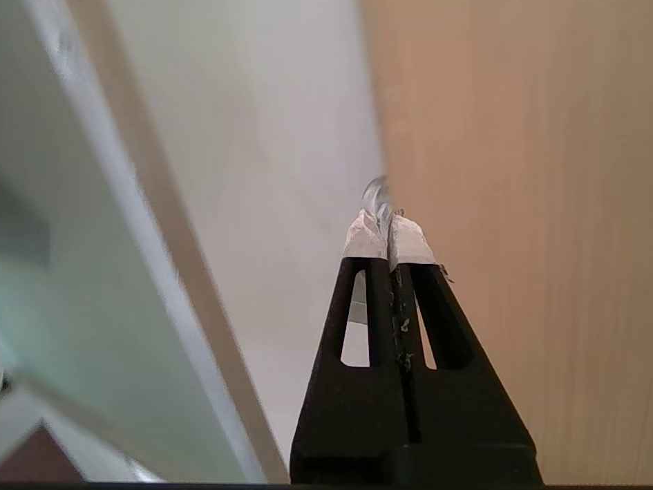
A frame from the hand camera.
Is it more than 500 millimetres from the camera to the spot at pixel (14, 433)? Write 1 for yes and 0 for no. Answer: 1
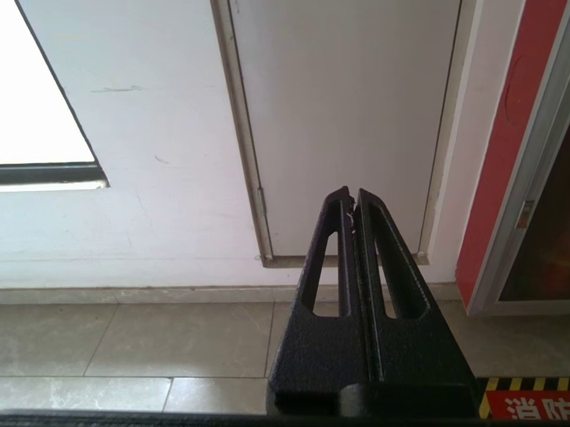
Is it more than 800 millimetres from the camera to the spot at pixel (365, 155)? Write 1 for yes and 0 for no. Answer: 1
